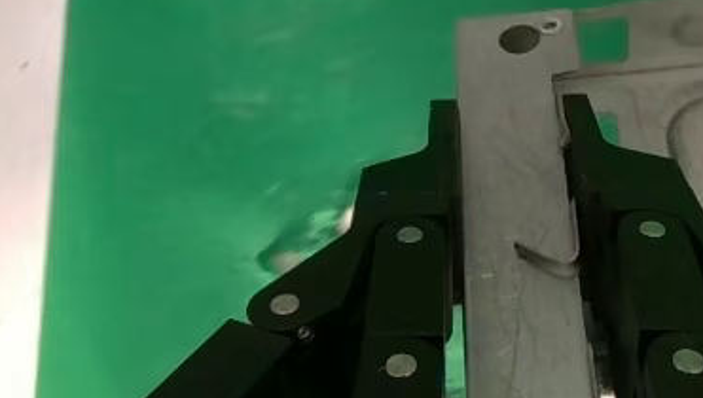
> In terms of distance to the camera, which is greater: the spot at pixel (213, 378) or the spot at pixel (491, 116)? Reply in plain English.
Given the spot at pixel (213, 378) and the spot at pixel (491, 116), the farther one from the lens is the spot at pixel (491, 116).
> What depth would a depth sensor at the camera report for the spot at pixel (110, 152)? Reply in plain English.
The estimated depth of the spot at pixel (110, 152) from the camera is 269 mm.
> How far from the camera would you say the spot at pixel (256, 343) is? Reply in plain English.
The range from the camera to the spot at pixel (256, 343) is 104 mm.
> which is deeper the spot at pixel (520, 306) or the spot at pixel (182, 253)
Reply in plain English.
Of the spot at pixel (520, 306) and the spot at pixel (182, 253), the camera is farther from the spot at pixel (182, 253).
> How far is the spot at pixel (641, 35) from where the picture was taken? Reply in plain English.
Relative to the camera, the spot at pixel (641, 35) sits at a depth of 178 mm.
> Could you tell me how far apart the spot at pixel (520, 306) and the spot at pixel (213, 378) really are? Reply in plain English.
The 3D distance between the spot at pixel (520, 306) and the spot at pixel (213, 378) comes to 53 mm.
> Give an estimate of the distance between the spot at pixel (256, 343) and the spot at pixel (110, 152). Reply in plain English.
Measured point to point, the spot at pixel (256, 343) and the spot at pixel (110, 152) are 180 mm apart.
